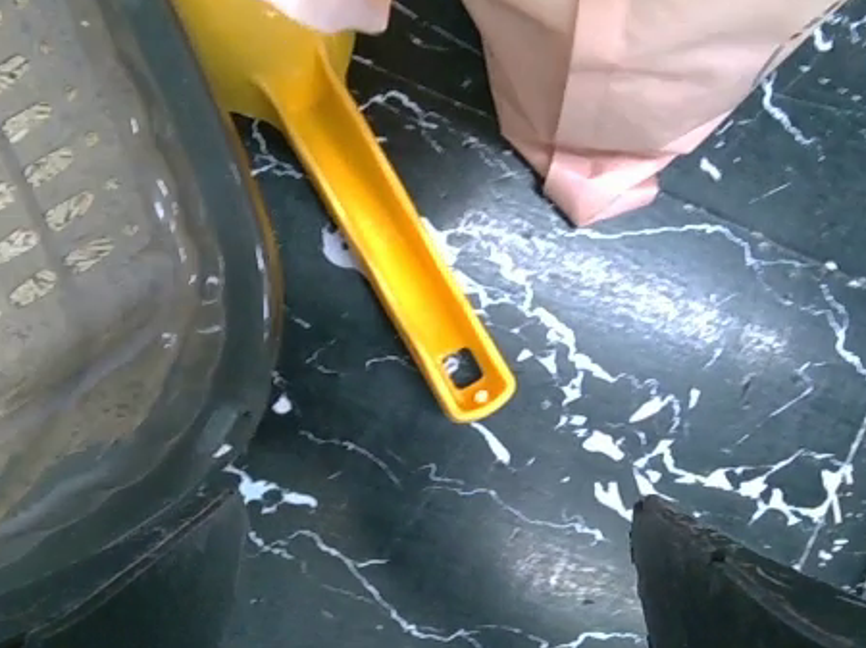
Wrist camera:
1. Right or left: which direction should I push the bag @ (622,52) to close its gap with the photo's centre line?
Left
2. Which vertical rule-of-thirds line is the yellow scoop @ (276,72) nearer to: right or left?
Left
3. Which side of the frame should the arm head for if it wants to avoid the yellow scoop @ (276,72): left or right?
Right
